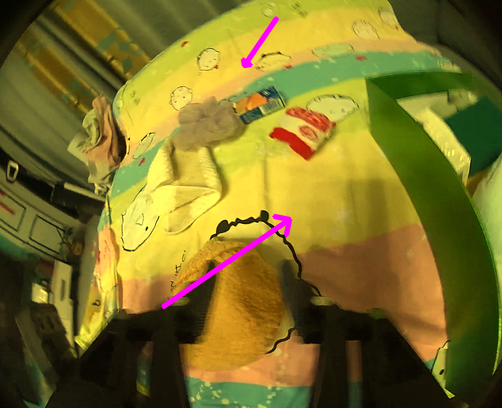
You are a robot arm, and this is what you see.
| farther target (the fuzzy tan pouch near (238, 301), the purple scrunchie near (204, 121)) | the purple scrunchie |
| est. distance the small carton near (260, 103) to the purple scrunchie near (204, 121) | 9 cm |
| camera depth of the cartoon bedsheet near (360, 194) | 16 cm |
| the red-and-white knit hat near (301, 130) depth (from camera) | 18 cm |
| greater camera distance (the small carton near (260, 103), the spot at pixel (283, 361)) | the small carton near (260, 103) |
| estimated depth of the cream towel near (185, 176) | 26 cm |
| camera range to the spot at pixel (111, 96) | 70 cm |
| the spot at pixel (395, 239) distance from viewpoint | 13 cm |
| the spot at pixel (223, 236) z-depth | 22 cm |
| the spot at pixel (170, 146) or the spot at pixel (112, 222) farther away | the spot at pixel (112, 222) |
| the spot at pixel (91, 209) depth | 106 cm |
